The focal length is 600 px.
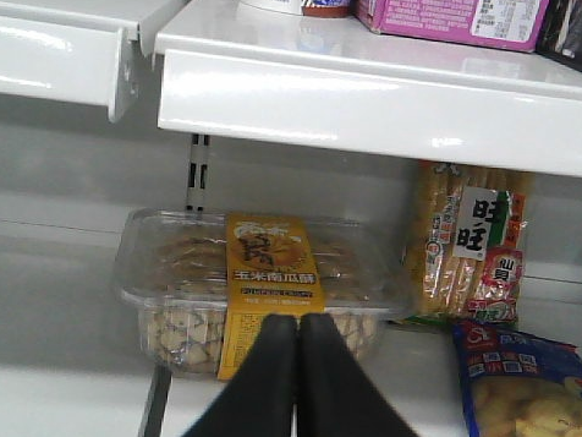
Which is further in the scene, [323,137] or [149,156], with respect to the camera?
[149,156]

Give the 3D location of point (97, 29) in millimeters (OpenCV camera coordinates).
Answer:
(-74, -72, 231)

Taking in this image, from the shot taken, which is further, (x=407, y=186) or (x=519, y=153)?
(x=407, y=186)

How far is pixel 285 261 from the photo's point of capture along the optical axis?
49.1 centimetres

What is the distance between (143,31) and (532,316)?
54.6 centimetres

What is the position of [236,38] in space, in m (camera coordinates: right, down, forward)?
(-0.021, -0.069, 0.231)

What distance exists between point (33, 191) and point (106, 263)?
10.8 centimetres

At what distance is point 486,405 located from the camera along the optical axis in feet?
1.527

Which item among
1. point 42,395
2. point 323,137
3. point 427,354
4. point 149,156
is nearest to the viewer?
point 323,137

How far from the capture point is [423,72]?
0.225 m

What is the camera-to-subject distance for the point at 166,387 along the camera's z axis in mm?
480

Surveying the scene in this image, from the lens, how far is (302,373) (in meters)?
0.095

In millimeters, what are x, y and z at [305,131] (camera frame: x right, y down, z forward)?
(5, -32, 217)

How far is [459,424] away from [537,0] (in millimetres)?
330

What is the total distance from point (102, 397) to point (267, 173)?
0.895 ft

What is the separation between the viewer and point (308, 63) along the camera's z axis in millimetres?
219

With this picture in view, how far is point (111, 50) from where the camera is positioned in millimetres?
230

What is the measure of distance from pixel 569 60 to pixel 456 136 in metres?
0.101

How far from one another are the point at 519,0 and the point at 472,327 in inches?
13.61

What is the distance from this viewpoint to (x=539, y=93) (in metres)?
0.225

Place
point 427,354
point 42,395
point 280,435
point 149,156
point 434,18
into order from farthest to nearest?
point 149,156
point 427,354
point 42,395
point 434,18
point 280,435

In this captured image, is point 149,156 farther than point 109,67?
Yes

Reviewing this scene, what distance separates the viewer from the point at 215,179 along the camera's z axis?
2.068ft
